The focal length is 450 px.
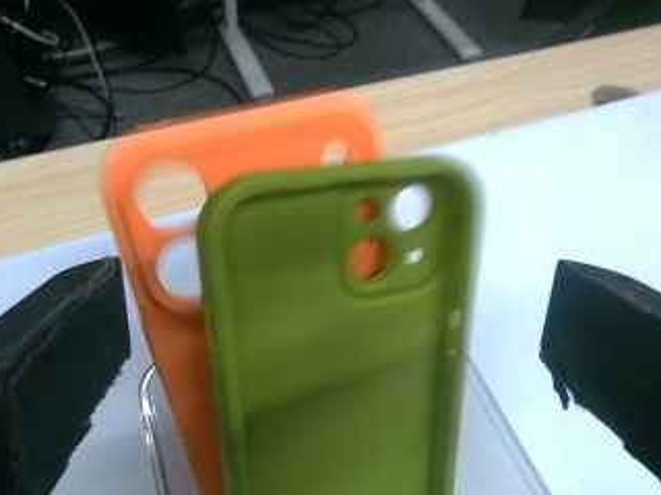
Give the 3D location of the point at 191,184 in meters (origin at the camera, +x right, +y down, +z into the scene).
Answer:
(-0.091, -0.041, 0.285)

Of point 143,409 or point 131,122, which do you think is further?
point 131,122

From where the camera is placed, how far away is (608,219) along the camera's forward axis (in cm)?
28.6

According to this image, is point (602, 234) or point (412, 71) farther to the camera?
point (412, 71)

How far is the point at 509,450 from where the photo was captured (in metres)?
0.203

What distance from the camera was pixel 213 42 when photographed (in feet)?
4.787

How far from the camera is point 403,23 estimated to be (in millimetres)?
1635

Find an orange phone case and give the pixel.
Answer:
(168, 256)

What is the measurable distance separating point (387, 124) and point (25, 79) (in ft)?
3.668

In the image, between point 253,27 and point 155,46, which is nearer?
point 155,46

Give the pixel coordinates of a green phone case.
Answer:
[337,341]

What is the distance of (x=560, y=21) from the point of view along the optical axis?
1441 millimetres

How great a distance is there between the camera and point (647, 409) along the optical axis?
73 mm

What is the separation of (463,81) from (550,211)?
16.0 centimetres

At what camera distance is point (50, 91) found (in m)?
1.216

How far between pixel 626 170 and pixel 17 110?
3.916 feet

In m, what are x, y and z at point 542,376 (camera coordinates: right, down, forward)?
(0.102, 0.062, 0.224)

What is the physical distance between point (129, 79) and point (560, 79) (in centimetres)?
127.4

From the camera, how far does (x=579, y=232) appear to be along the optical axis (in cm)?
27.8
